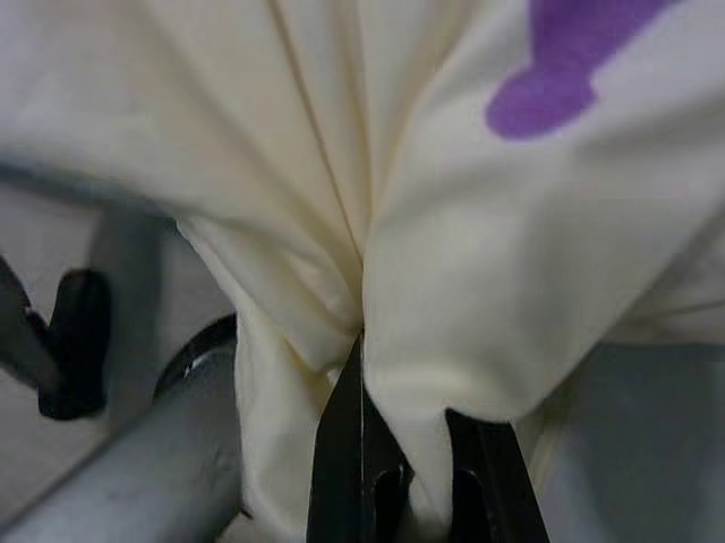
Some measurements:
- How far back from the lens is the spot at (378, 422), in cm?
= 6.8
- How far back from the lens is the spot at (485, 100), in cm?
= 6.7
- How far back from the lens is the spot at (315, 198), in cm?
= 9.0
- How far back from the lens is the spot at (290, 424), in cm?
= 9.1
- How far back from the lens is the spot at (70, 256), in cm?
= 63.6
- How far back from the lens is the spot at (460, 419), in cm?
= 6.7
